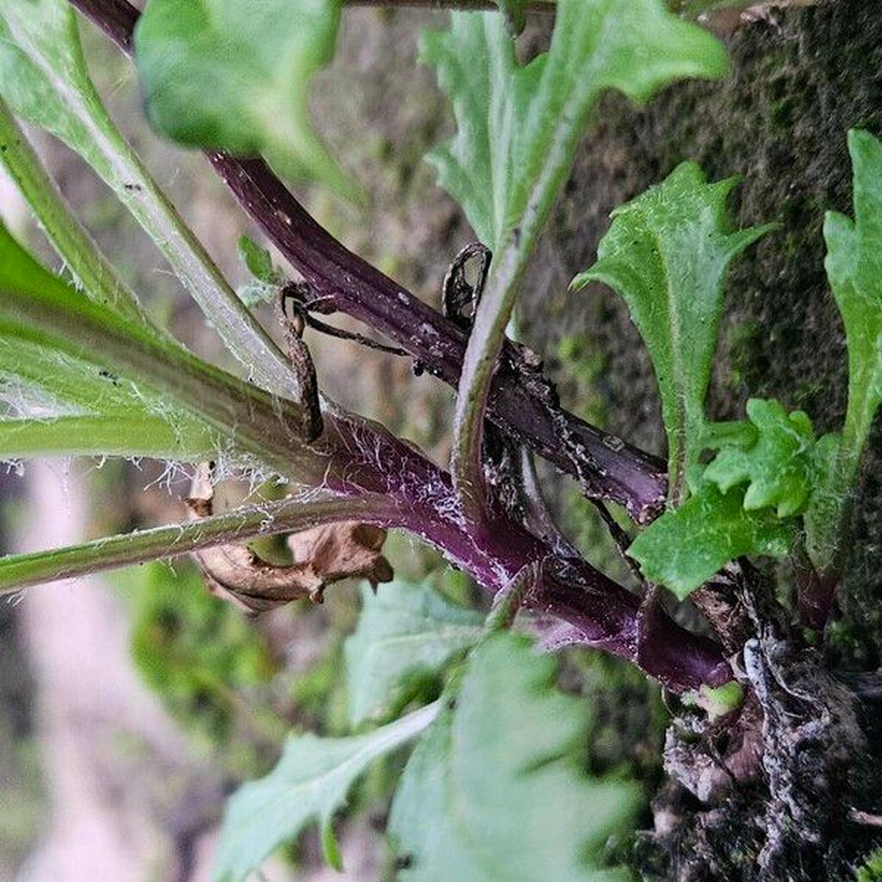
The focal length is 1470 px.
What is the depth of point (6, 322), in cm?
11.2
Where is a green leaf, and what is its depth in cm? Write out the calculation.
Location: (859, 288)
Edges: (856, 459), (859, 133)
Size in pixels = sqrt((859 - 856)**2 + (459 - 133)**2) = 326 px
Physical size ~ 2.7 cm
Depth = focal length * physical size / size in pixels = 1470 * 2.7 / 326 = 12.2 cm
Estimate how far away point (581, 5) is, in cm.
10.8
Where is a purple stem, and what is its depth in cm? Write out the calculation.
Location: (515, 553)
Edges: (330, 438), (723, 682)
Size in pixels = sqrt((723 - 330)**2 + (682 - 438)**2) = 463 px
Physical size ~ 4.3 cm
Depth = focal length * physical size / size in pixels = 1470 * 4.3 / 463 = 13.7 cm
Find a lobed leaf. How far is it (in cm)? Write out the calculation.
Location: (673, 291)
Edges: (673, 171), (679, 491)
Size in pixels = sqrt((679 - 673)**2 + (491 - 171)**2) = 320 px
Physical size ~ 2.9 cm
Depth = focal length * physical size / size in pixels = 1470 * 2.9 / 320 = 13.3 cm
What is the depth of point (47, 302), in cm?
11.3
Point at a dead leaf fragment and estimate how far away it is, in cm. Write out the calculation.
Location: (296, 578)
Edges: (196, 560), (388, 562)
Size in pixels = sqrt((388 - 196)**2 + (562 - 560)**2) = 192 px
Physical size ~ 1.9 cm
Depth = focal length * physical size / size in pixels = 1470 * 1.9 / 192 = 14.5 cm
